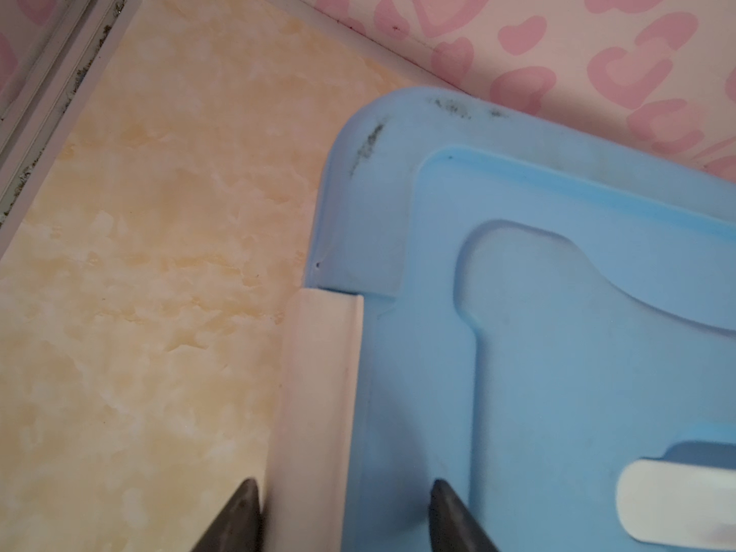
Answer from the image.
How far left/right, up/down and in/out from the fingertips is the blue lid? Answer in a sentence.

Head 9.5 centimetres right, 3.3 centimetres up and 4.6 centimetres forward.

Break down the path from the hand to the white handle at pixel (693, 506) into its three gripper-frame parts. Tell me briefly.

Approximately 12.0 centimetres right, 2.2 centimetres down and 1.2 centimetres forward.

